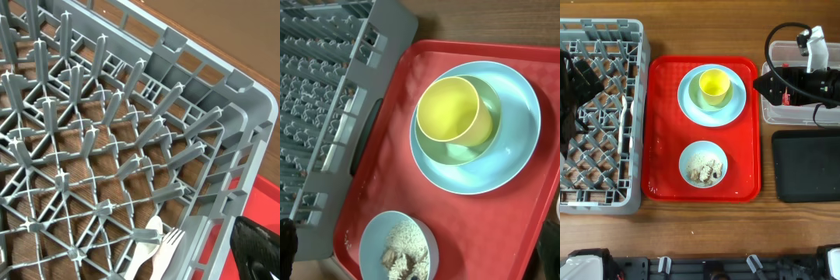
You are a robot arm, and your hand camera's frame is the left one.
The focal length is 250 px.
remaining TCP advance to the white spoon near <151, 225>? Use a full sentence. In the gripper's forward direction, the gap from the tips to the white spoon near <151, 225> measures 6.2 inches.
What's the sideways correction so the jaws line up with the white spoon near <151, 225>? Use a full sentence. In the left-right direction, the white spoon near <151, 225> is displaced from the claw by 2.0 inches right.
